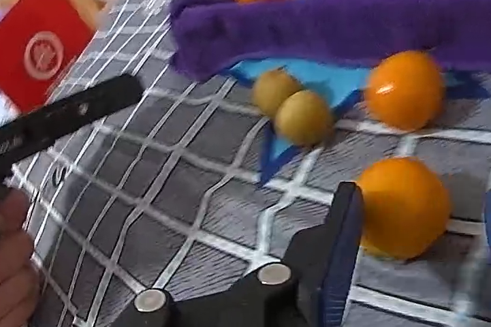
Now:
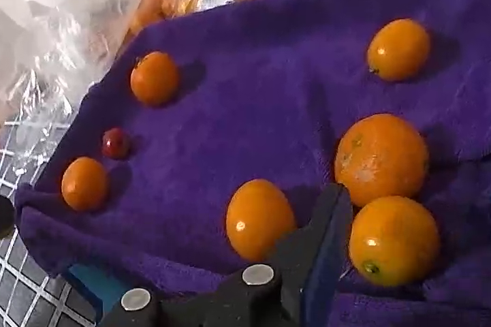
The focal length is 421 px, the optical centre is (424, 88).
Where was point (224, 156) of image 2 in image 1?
out of view
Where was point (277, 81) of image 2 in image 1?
out of view
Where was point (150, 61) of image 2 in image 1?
out of view
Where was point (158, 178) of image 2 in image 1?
out of view
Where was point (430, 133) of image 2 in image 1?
out of view
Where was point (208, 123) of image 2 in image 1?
out of view
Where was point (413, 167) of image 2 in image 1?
out of view
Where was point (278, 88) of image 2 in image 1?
out of view
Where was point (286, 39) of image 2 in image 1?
out of view
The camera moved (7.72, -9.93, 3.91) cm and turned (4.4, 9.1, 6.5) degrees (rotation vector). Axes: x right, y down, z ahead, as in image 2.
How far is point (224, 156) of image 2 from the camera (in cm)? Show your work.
Match in image 1: out of view, so can't triangulate
Depth by eye ≈ 22.6 cm
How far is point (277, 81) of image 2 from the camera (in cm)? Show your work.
Match in image 1: out of view, so can't triangulate
Depth by eye ≈ 26.5 cm
